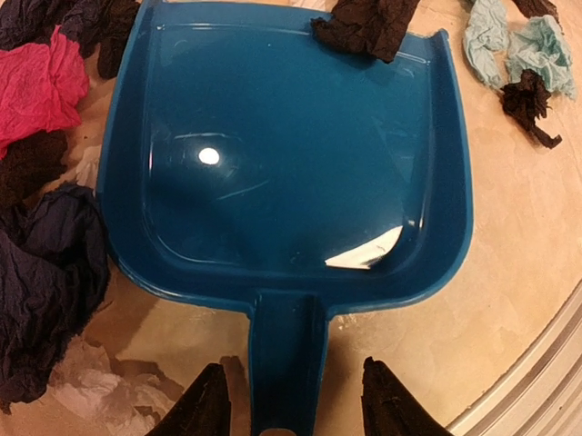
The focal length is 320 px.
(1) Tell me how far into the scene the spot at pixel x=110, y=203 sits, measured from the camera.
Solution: The depth is 83mm.
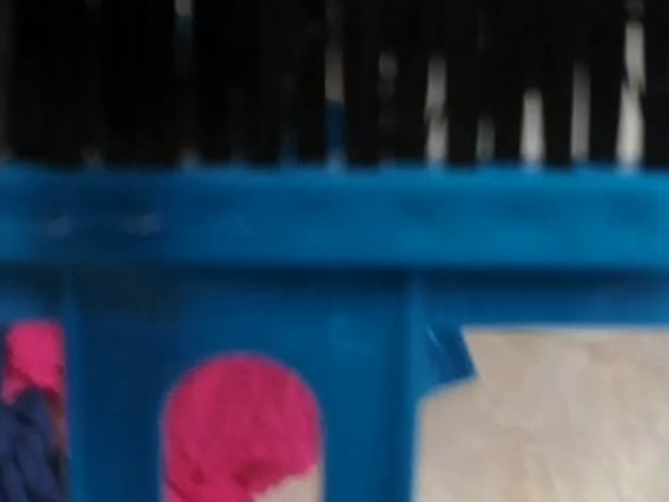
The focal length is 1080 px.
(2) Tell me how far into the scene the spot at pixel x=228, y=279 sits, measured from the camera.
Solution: The depth is 71mm.
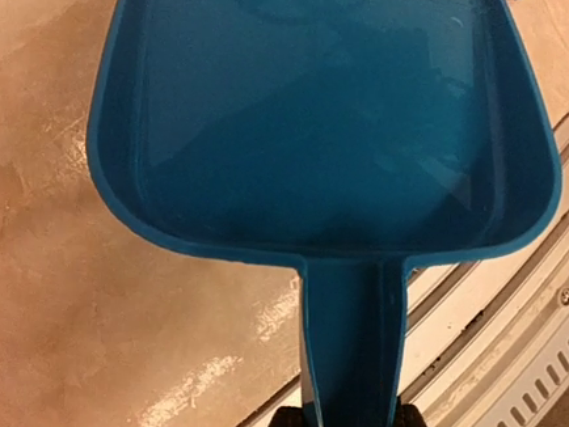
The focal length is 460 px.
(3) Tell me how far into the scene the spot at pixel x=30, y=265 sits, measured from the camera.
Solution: The depth is 173mm.
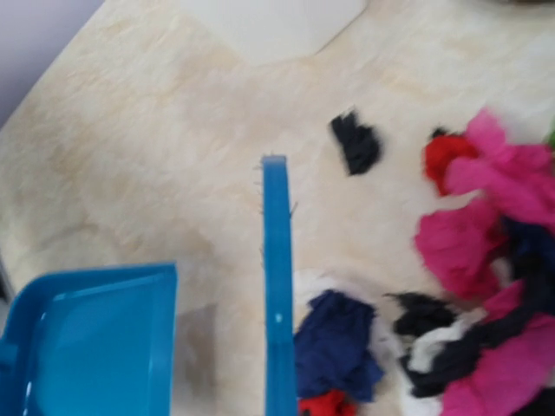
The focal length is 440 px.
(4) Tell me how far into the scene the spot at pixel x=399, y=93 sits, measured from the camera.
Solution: The depth is 323mm.
